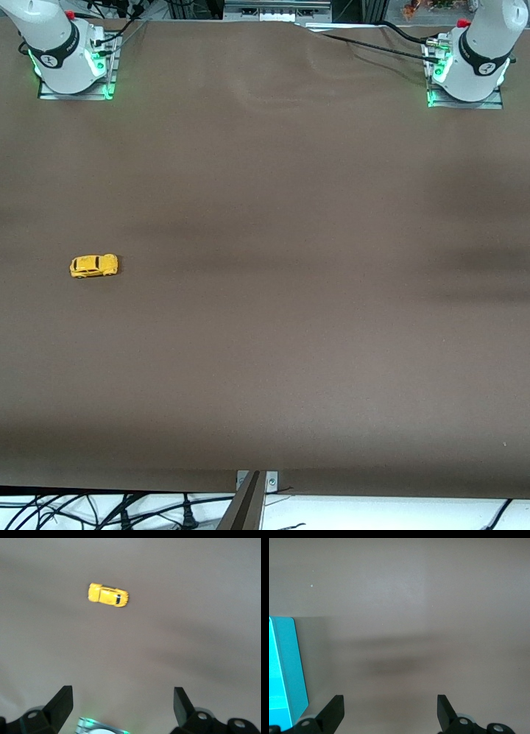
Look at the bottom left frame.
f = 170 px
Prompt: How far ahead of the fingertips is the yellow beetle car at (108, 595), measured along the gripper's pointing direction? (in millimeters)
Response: 287 millimeters.

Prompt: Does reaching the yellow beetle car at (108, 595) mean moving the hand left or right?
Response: Left.

